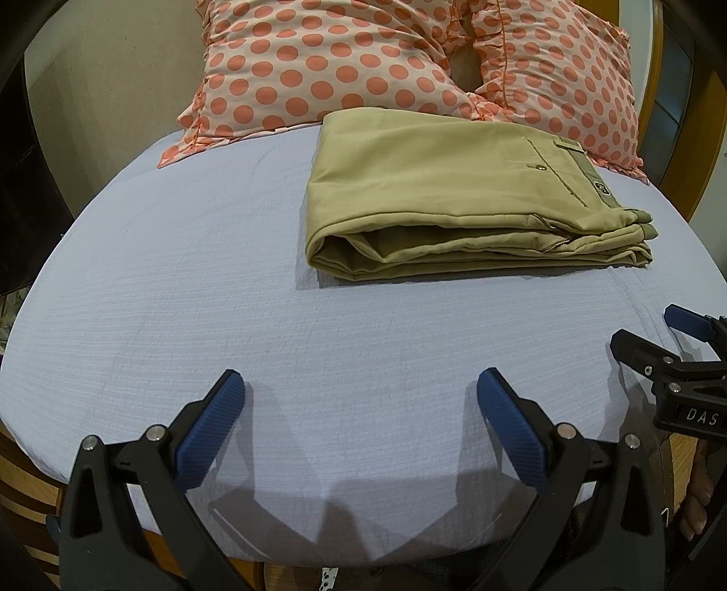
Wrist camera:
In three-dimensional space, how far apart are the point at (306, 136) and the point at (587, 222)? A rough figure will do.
approx 31 cm
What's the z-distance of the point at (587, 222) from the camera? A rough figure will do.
Looks like 15 cm.
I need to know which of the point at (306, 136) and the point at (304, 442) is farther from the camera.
The point at (306, 136) is further away.
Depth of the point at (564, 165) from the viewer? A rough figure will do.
The camera is 23 cm from the point at (564, 165).
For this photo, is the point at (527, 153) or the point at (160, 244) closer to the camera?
Going with the point at (160, 244).
